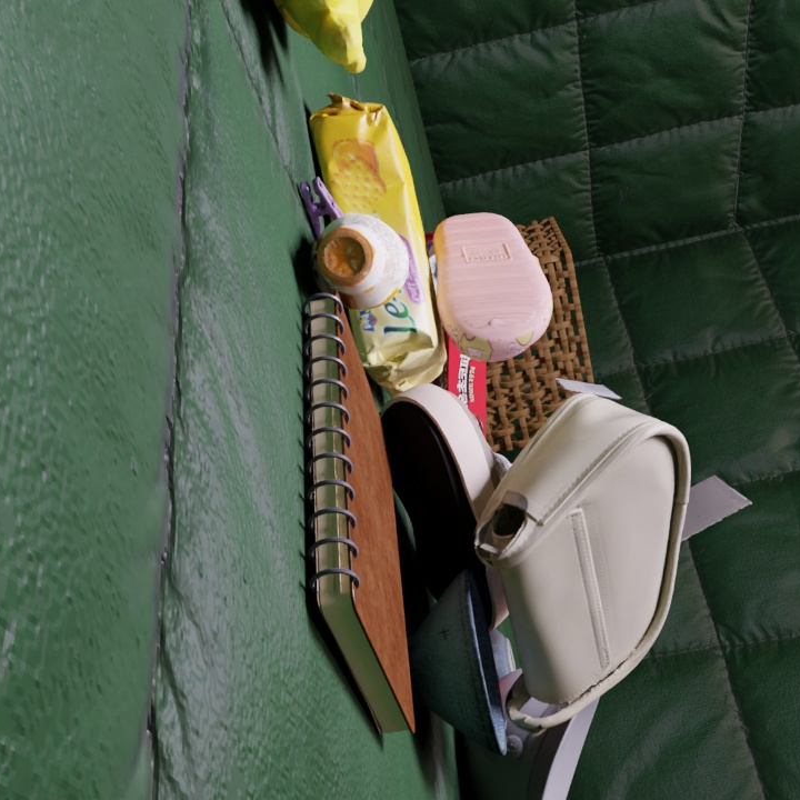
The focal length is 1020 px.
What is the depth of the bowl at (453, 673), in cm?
75.7
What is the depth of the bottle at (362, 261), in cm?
67.1
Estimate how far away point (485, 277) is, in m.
0.829
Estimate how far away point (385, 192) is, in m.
0.816
